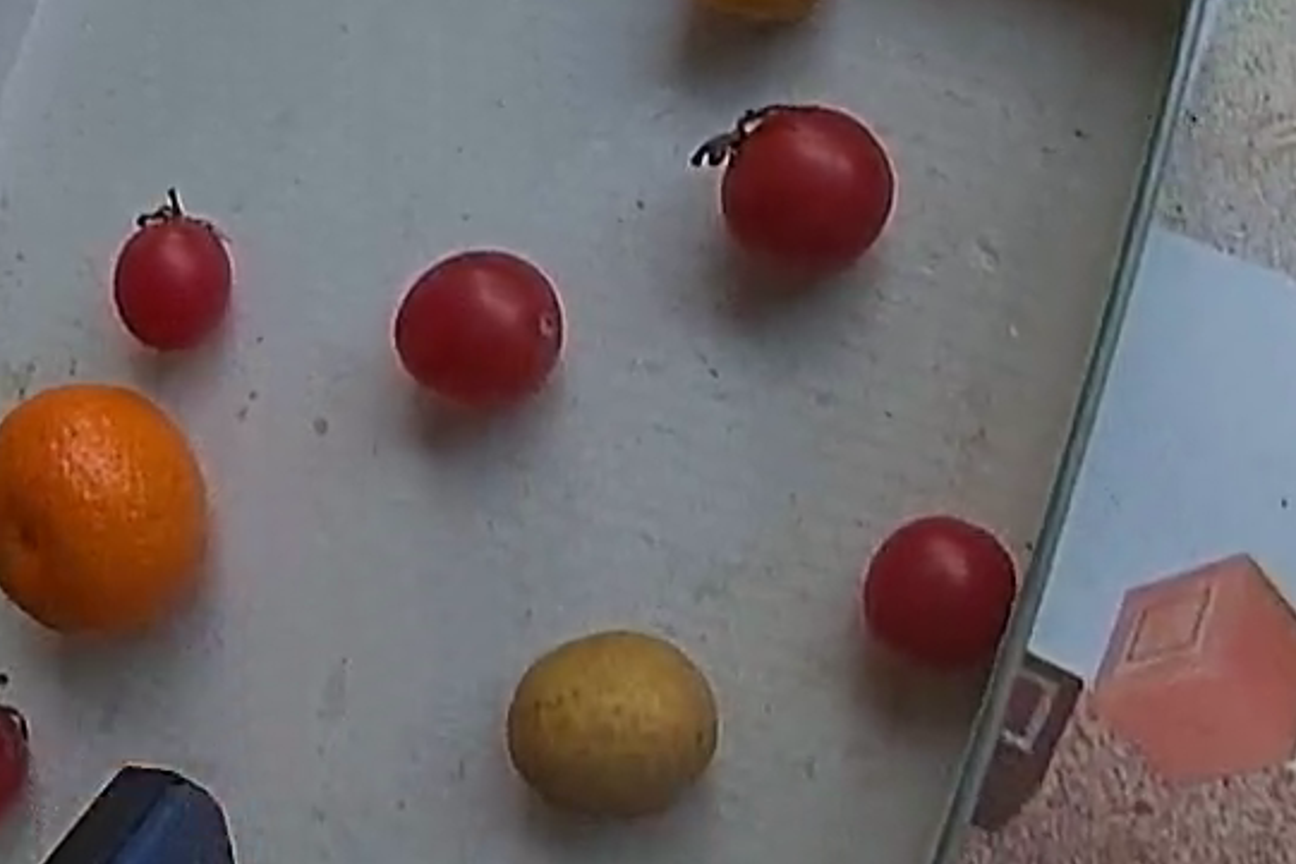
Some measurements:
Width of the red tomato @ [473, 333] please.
Looks like 23 millimetres.
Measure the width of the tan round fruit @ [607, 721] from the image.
I'd put it at 27 millimetres.
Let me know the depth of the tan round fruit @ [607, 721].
Roughly 179 millimetres.
